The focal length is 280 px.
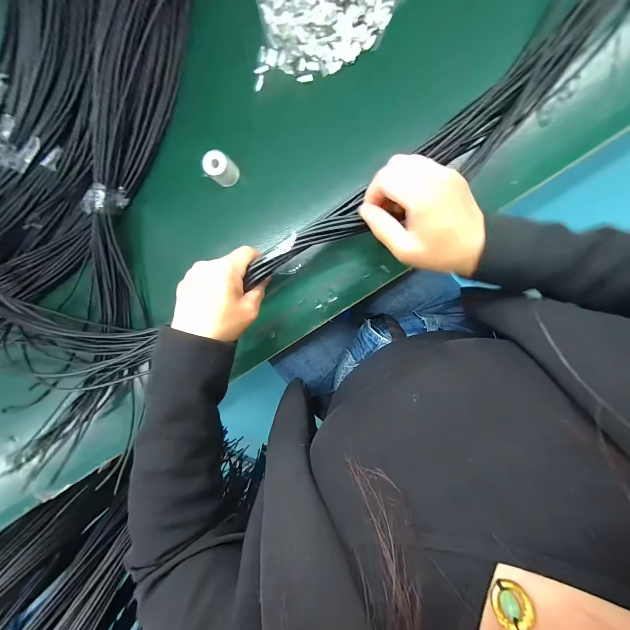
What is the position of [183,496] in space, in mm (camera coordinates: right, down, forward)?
(-121, 167, 260)

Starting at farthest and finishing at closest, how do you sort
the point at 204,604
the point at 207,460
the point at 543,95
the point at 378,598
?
the point at 543,95 → the point at 207,460 → the point at 204,604 → the point at 378,598

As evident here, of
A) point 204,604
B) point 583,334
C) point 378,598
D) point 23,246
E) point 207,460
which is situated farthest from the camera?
point 23,246

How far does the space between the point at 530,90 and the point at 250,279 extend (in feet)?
1.204

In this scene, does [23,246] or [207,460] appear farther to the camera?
[23,246]

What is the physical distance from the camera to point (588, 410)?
0.492 ft

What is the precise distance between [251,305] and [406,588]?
0.223m

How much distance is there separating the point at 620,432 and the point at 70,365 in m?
0.582

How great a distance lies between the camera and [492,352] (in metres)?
0.205

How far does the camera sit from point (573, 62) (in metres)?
0.309

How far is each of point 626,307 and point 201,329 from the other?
1.112 feet

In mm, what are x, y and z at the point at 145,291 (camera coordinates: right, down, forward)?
(-243, -33, 403)

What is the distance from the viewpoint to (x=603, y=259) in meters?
0.219

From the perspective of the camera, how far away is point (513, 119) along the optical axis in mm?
315

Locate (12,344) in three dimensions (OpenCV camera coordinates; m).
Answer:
(-0.437, 0.043, 0.406)

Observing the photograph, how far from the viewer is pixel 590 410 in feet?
0.491

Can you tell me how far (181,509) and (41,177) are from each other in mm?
427

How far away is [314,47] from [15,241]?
1.478ft

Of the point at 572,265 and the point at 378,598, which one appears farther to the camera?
the point at 572,265

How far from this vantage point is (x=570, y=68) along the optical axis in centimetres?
31.0

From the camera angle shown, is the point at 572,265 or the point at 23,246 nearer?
the point at 572,265

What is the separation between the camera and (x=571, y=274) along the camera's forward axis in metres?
0.225

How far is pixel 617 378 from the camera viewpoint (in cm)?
15.1
